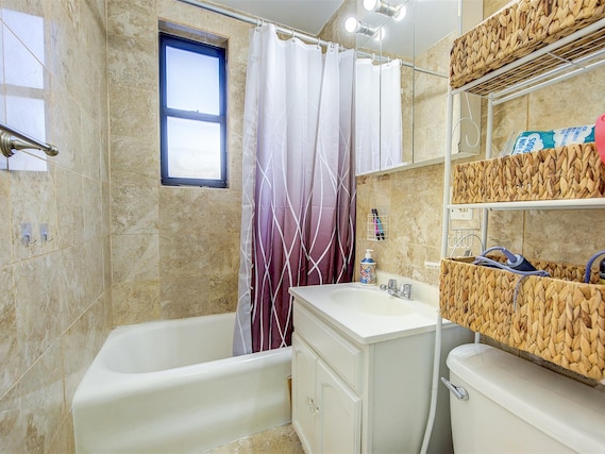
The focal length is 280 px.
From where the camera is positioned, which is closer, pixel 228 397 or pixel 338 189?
pixel 228 397

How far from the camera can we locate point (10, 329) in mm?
710

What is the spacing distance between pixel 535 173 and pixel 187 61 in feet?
7.34

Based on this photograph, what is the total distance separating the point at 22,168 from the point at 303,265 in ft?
3.99

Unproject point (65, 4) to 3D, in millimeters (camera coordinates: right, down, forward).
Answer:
(-877, -825, 1100)

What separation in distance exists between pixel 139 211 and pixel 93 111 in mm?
608

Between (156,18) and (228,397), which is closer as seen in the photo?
(228,397)

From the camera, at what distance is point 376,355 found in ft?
2.70

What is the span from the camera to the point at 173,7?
184cm

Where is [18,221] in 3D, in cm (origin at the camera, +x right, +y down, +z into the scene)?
(-73, -1, 77)

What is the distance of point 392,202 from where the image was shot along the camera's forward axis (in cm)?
138

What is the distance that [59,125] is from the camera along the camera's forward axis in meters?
1.04

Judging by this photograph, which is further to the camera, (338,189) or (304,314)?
(338,189)

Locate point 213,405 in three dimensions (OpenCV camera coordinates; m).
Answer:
(-0.42, 0.84, 1.36)

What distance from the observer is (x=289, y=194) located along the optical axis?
64.1 inches

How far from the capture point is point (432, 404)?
2.83 ft

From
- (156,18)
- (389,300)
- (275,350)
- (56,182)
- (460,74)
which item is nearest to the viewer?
(460,74)

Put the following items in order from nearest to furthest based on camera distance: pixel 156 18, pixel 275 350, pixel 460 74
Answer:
pixel 460 74, pixel 275 350, pixel 156 18

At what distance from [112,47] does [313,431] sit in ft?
7.52

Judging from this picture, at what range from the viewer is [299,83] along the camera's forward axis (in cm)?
161

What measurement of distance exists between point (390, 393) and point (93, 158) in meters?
1.65

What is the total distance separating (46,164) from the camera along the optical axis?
36.9 inches

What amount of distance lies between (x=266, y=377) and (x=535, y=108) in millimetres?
1548
